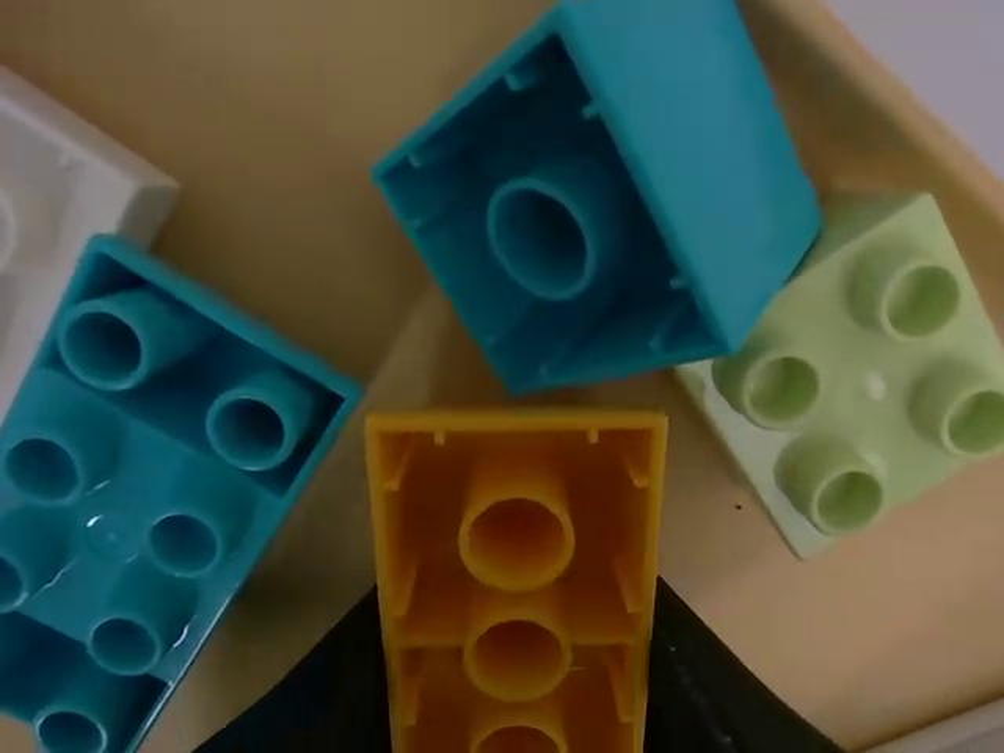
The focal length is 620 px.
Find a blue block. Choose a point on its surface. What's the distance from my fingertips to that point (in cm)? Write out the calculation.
Where the fingertips would meet: at (518, 604), depth ≈ 9.5 cm
Blue block: at (549, 220), depth ≈ 6.3 cm
Ahead = object depth - fingertip depth = 6.3 - 9.5 = -3.2 cm
Right of the fingertips ≈ 0.3 cm
Down from the fingertips ≈ -5.1 cm
Straight-line distance = √(ahead² + right² + down²) = √((-3.2)² + 0.3² + (-5.1)²) = 6.0 cm
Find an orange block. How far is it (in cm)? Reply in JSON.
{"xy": [518, 582], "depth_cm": 6.9}
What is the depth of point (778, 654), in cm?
10.2
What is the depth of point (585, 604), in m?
0.07
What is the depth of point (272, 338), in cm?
6.6
